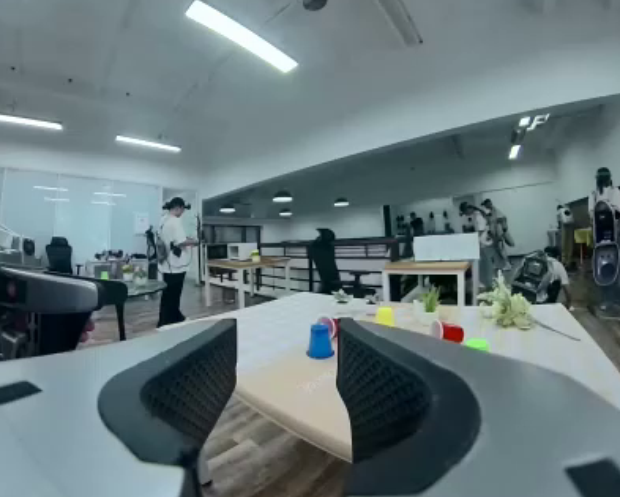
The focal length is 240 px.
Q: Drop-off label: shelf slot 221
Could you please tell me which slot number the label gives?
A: The label gives shelf slot 221.
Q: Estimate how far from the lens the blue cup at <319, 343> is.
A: The camera is 0.61 m from the blue cup at <319, 343>.
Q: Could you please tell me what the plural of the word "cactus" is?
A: The plural of "cactus" is "cacti", though "cactuses" is also accepted.
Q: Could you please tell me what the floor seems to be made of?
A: The floor seems to be made of wood or wood-look planks.
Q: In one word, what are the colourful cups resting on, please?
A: Table
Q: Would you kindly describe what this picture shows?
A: Two dark gripper jaws reach toward a pale table with colourful cups and some plants, while several people stand or crouch in the large room beyond.
